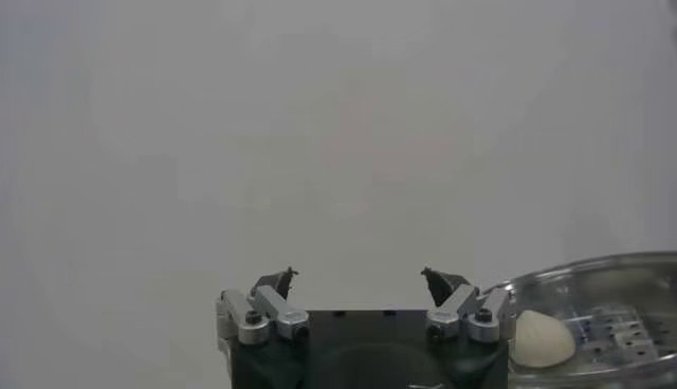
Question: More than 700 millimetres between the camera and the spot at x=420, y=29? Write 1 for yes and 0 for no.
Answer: 0

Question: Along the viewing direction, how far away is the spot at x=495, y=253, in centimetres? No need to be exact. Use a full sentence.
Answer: Looking through the camera, the spot at x=495, y=253 is about 56 centimetres away.

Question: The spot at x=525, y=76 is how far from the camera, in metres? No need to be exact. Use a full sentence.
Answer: The z-distance from the camera to the spot at x=525, y=76 is 0.53 metres.

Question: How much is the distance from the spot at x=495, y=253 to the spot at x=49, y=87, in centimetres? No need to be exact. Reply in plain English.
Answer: Straight-line distance, the spot at x=495, y=253 to the spot at x=49, y=87: 72 centimetres.

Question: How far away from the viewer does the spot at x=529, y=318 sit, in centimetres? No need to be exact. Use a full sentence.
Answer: The z-distance from the camera to the spot at x=529, y=318 is 43 centimetres.

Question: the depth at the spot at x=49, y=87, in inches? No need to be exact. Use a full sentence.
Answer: Seen from the camera, the spot at x=49, y=87 lies at a depth of 19 inches.

